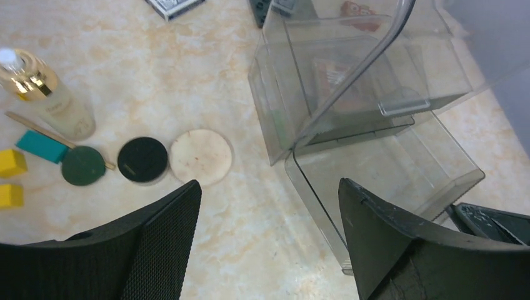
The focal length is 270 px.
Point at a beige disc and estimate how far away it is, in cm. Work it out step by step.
Location: (201, 152)
Edges: (170, 157), (231, 157)
Apparent size = 231 - 170 = 61 px
Actual size ≈ 8.5 cm
Distance from the camera = focal length * actual size / apparent size = 270 * 8.5 / 61 = 37.6 cm
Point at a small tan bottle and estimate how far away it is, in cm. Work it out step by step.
Location: (28, 78)
Edges: (33, 107), (57, 77)
Apparent size = sqrt((57 - 33)^2 + (107 - 77)^2) = 38 px
Actual size ≈ 3.7 cm
Distance from the camera = focal length * actual size / apparent size = 270 * 3.7 / 38 = 26.3 cm
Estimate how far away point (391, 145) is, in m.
0.489
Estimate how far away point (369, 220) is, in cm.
10.2
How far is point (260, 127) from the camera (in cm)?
43.6
